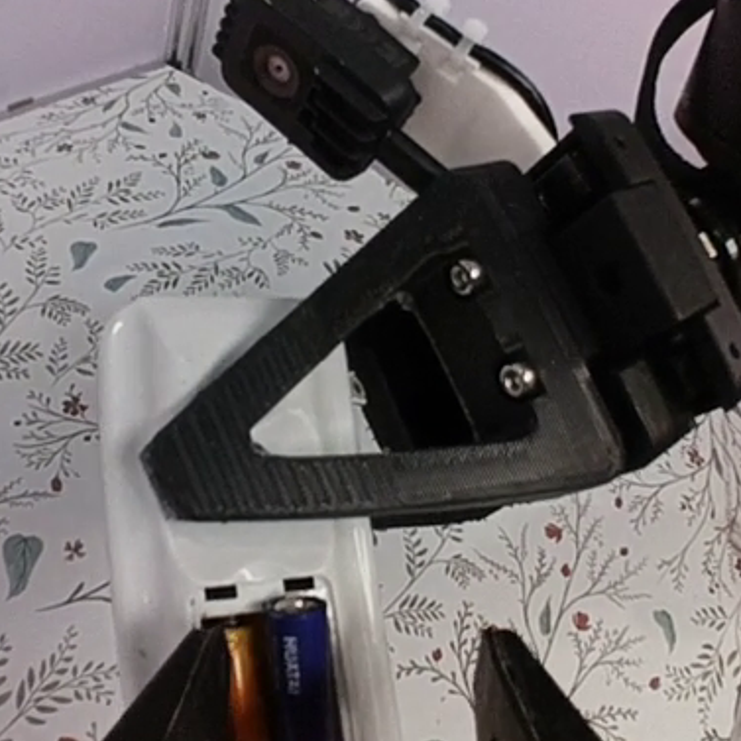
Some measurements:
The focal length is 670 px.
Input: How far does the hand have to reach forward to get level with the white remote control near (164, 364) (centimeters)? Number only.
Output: 3.9
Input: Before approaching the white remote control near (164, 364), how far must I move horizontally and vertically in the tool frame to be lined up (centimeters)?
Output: 3.3 left and 3.1 up
